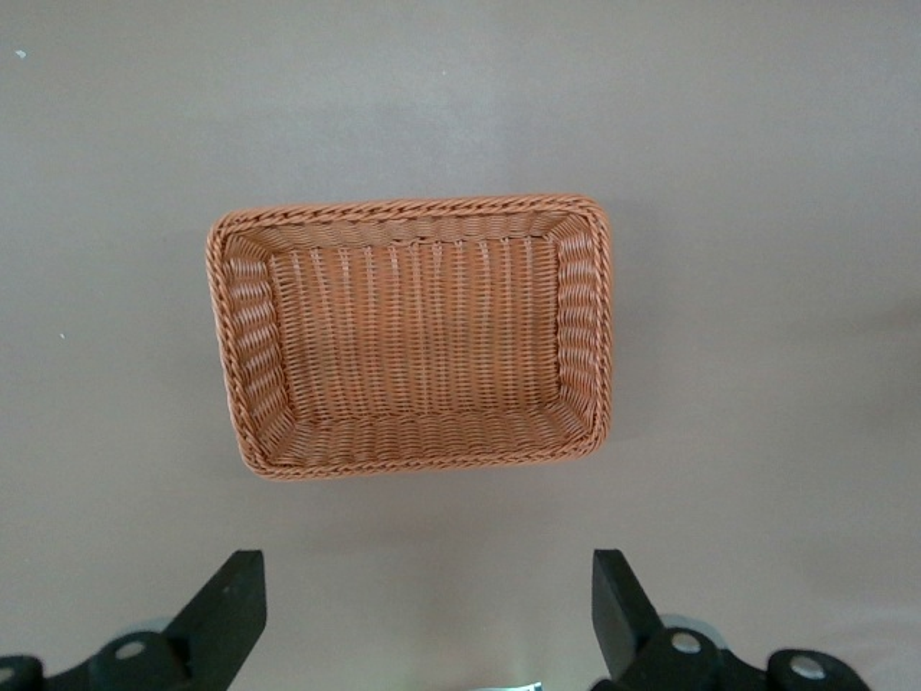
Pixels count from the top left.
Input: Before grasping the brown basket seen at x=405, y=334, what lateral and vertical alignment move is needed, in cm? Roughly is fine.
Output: Left 5 cm, up 5 cm
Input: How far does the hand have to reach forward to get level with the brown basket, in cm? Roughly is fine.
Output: 39 cm
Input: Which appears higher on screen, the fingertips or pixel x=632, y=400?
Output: Pixel x=632, y=400
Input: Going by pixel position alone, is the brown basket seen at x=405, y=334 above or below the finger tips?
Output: Above
